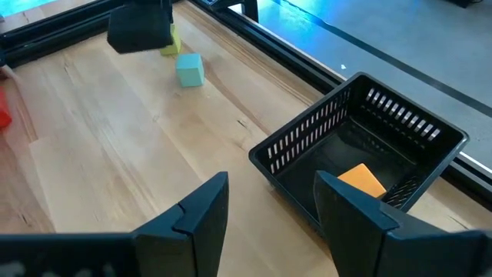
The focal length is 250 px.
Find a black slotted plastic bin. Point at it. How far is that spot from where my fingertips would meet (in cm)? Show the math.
Where the fingertips would meet: pixel (275, 182), depth ≈ 10.9 cm
Black slotted plastic bin: pixel (314, 158), depth ≈ 26.5 cm
Ahead = object depth - fingertip depth = 26.5 - 10.9 = 15.6 cm
Right of the fingertips ≈ 5.6 cm
Down from the fingertips ≈ 0.1 cm
Distance = sqrt(ahead^2 + right^2 + down^2) = sqrt(15.6^2 + 5.6^2 + 0.1^2) = 16.6 cm
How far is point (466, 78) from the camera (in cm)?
156.0
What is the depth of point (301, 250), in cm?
21.4
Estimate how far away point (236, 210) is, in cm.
23.7
